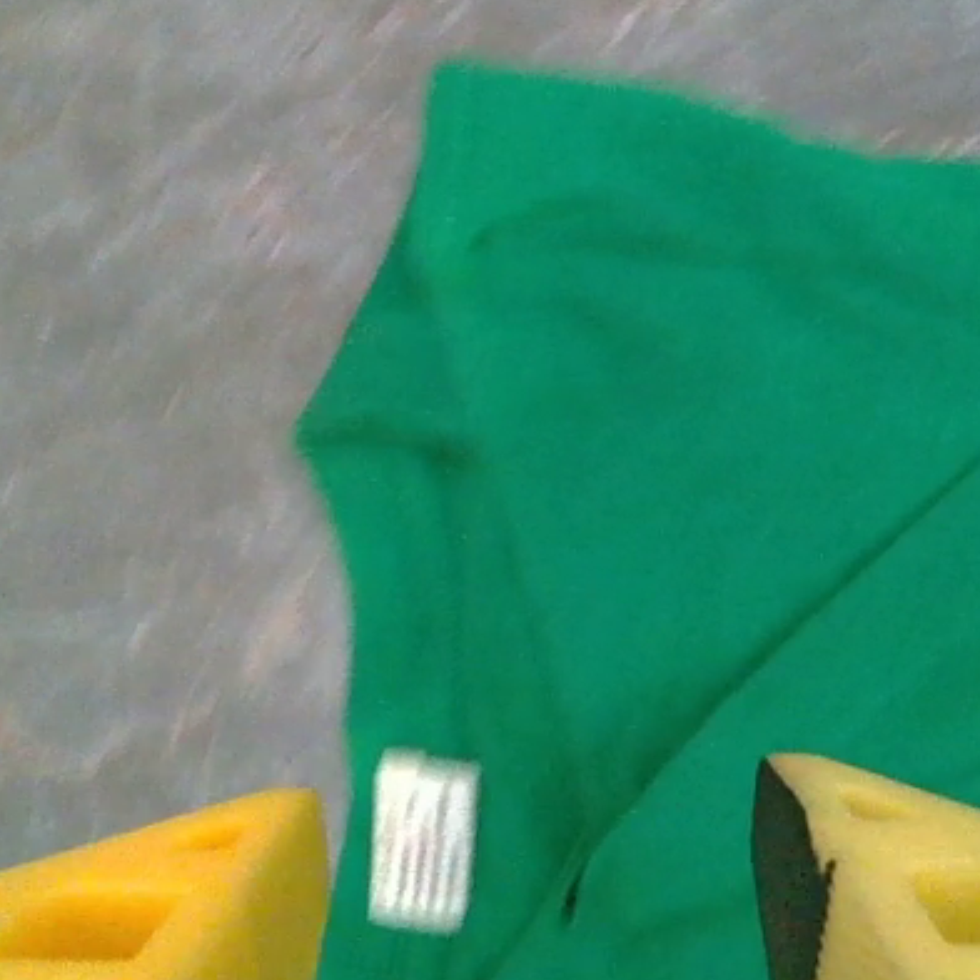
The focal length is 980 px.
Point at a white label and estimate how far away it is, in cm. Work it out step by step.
Pixel: (420, 839)
Edge pixels: (416, 930), (428, 756)
Size in pixels = sqrt((428 - 416)**2 + (930 - 756)**2) = 174 px
True size ~ 3.5 cm
Distance = focal length * true size / size in pixels = 980 * 3.5 / 174 = 19.7 cm
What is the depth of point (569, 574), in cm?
21.3
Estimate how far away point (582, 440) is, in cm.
21.8
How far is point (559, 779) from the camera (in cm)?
20.4
